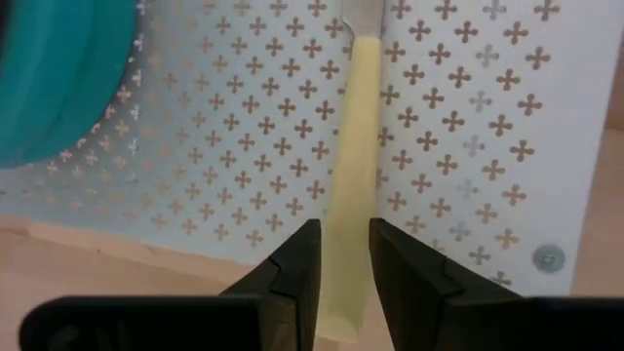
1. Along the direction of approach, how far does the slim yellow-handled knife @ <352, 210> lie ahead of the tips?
Projected onto the approach axis, the distance from the fingertips to the slim yellow-handled knife @ <352, 210> comes to 9 millimetres.
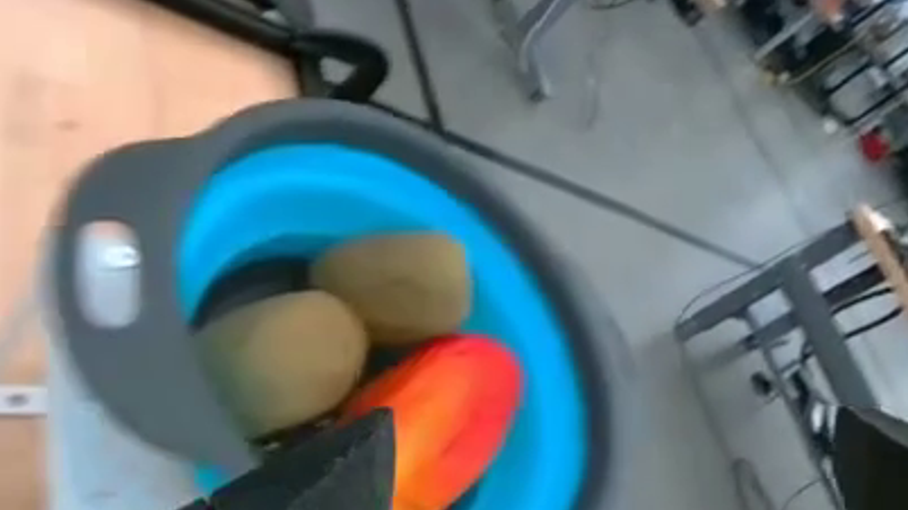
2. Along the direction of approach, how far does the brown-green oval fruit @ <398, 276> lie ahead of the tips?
Projected onto the approach axis, the distance from the fingertips to the brown-green oval fruit @ <398, 276> comes to 196 millimetres.
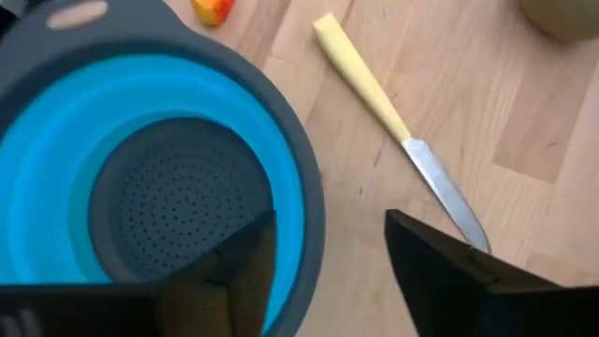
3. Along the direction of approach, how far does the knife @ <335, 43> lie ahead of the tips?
Projected onto the approach axis, the distance from the fingertips to the knife @ <335, 43> comes to 145 millimetres.
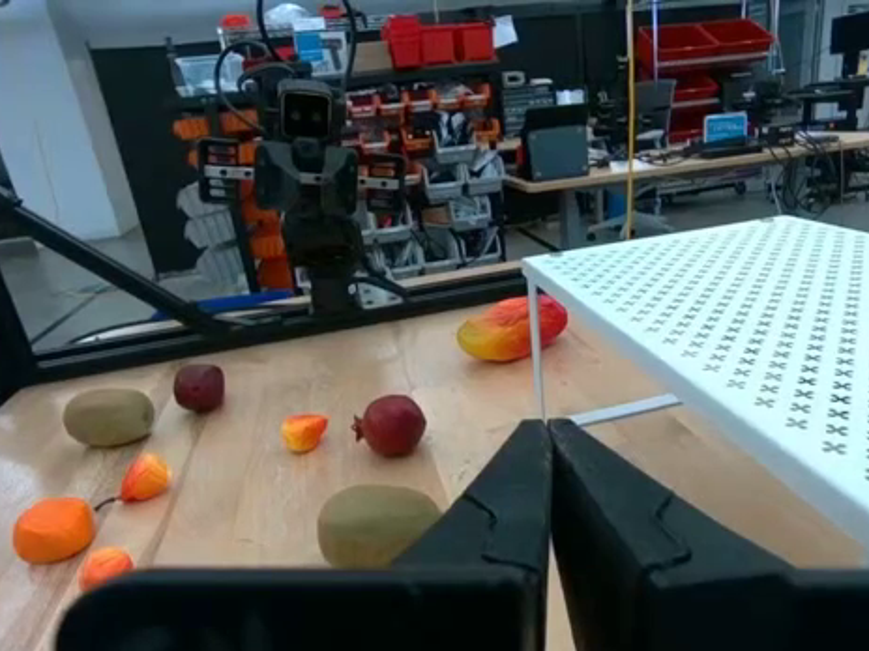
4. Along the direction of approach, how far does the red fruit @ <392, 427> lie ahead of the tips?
Projected onto the approach axis, the distance from the fingertips to the red fruit @ <392, 427> comes to 303 millimetres.
